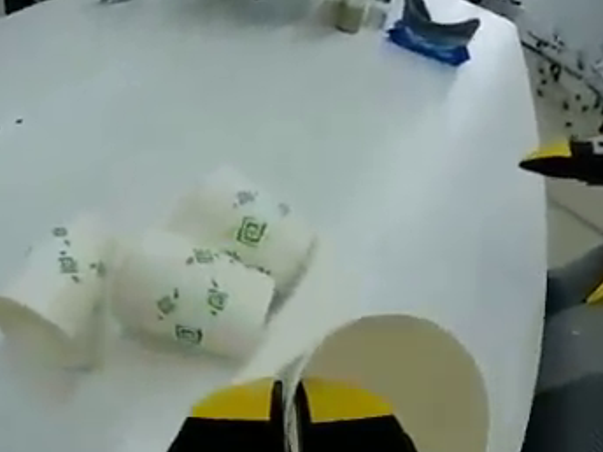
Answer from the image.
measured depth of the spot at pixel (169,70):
45.5 cm.
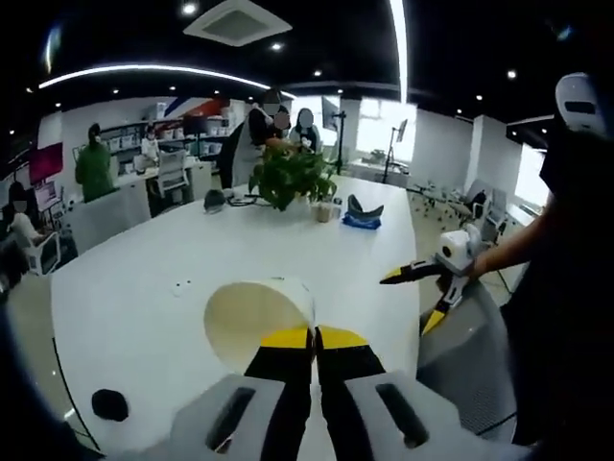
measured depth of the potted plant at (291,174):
78.9 cm.
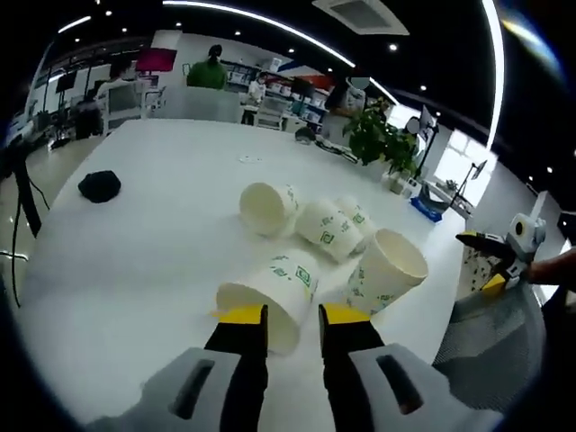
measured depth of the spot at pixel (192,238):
21.6 cm.
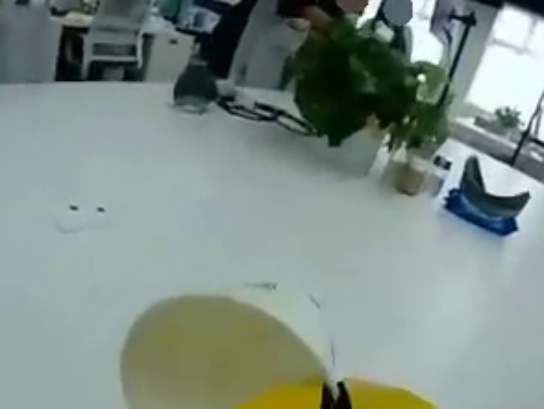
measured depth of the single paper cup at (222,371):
11.3 cm.
